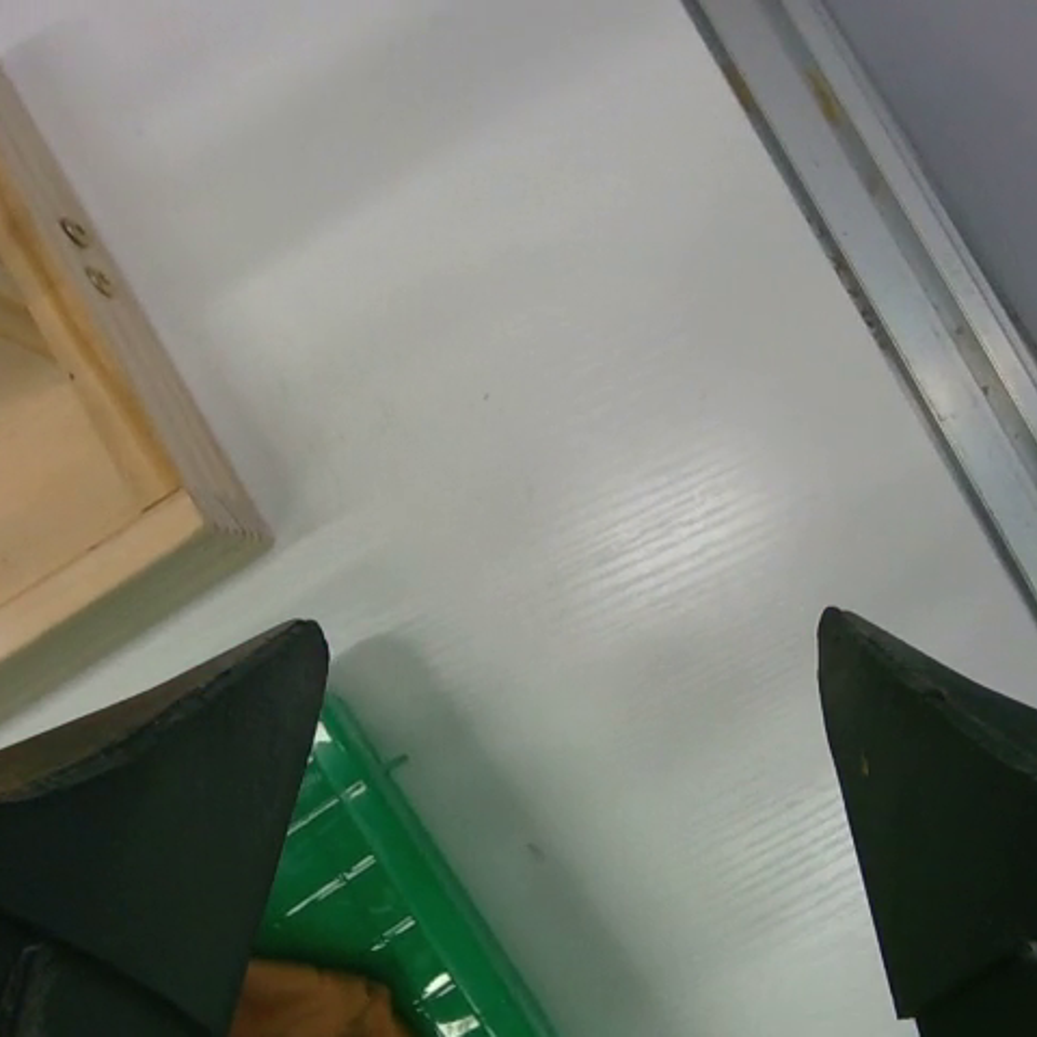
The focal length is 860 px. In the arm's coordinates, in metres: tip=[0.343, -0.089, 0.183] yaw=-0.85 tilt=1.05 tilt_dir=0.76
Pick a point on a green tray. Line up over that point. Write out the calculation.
Green tray: pixel (370, 901)
Going straight down, the gripper lands at: (620, 658)
Offset right in the image ≈ -0.089 m
Offset up in the image ≈ -0.084 m
Image right, in the arm's axes = (cos(yaw), sin(yaw)) = (cos(-0.85), sin(-0.85)) = (0.660, -0.751)
Image up, in the arm's axes = (-sin(yaw), cos(yaw)) = (0.751, 0.660)
Move = offset right × image right + offset up × image up = -0.089 × (0.660, -0.751) + (-0.084) × (0.751, 0.660) = (-0.122, 0.011) m
Target = tip + move = (0.343, -0.089) + (-0.122, 0.011) = (0.221, -0.078) m
Length of the move = √((-0.122)² + 0.011²) = 0.122 m
Lined up already (within 0.02 m)? 0.122 ≥ 0.02, so no
